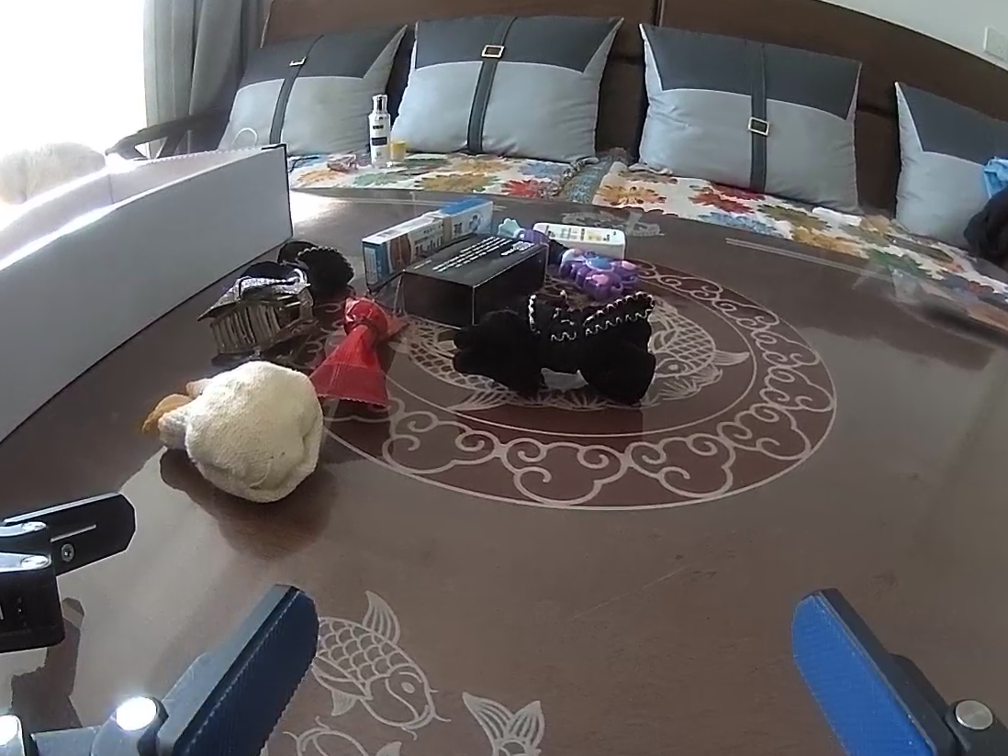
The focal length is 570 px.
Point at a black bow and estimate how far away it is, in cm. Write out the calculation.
Pixel: (595, 342)
Opposite edges: (455, 352), (648, 347)
Size in the image = sqrt((648 - 455)^2 + (352 - 347)^2) = 193 px
Real size: about 10.2 cm
Distance from the camera = focal length * real size / size in the image = 570 * 10.2 / 193 = 30.1 cm
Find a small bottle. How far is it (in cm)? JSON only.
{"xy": [381, 102], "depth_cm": 109.8}
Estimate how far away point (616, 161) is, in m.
1.267
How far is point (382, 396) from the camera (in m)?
0.271
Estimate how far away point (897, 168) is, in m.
1.193
